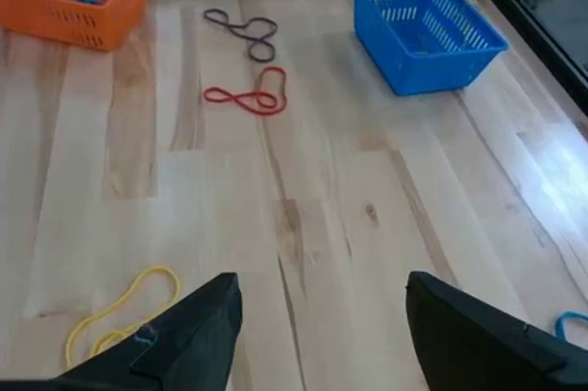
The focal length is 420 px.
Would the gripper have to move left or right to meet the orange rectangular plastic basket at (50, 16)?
Left, that's it.

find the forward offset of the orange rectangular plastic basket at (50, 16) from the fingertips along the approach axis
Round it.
Estimated 14 in.

